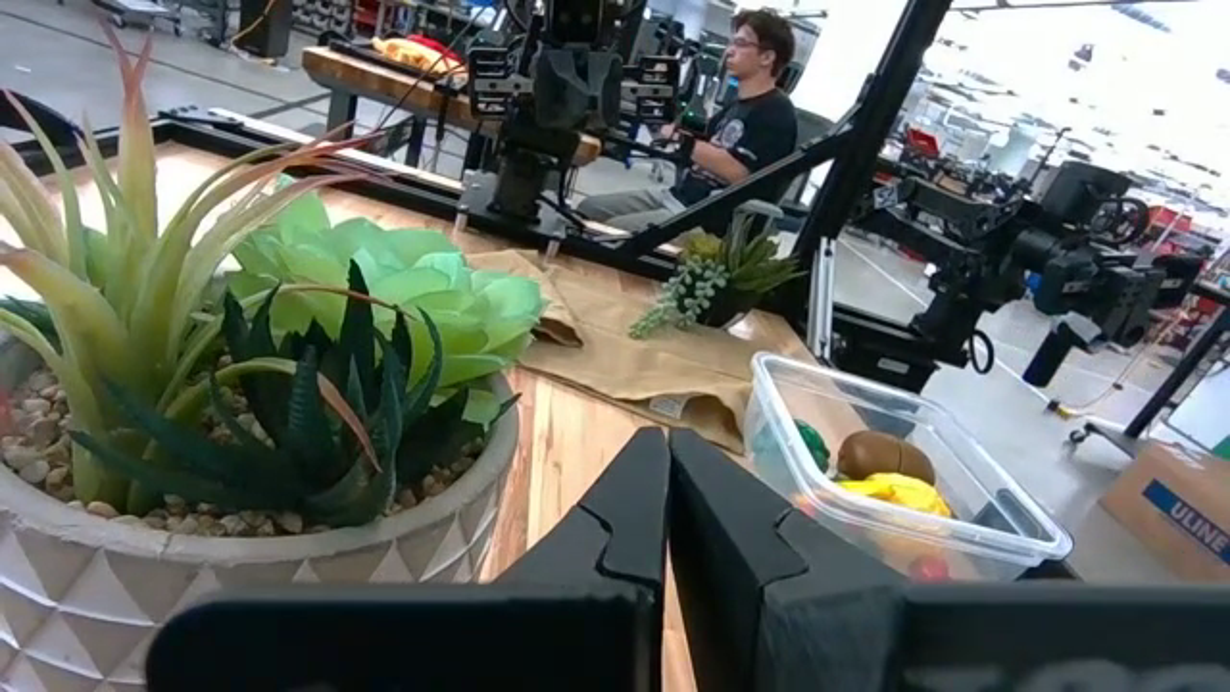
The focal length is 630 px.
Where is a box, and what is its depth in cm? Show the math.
Pixel: (1167, 498)
Opposite edges: (1165, 446), (1165, 564)
Size in pixels = 564 - 446 = 118 px
True size: about 49.7 cm
Distance from the camera = focal length * true size / size in pixels = 630 * 49.7 / 118 = 265.3 cm
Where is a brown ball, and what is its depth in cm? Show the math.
Pixel: (873, 452)
Opposite edges: (838, 454), (927, 458)
Size in pixels = sqrt((927 - 838)^2 + (458 - 454)^2) = 89 px
True size: about 6.1 cm
Distance from the camera = focal length * true size / size in pixels = 630 * 6.1 / 89 = 43.2 cm
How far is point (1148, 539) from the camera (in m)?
2.65
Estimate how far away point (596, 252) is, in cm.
75.5
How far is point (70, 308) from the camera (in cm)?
10.6
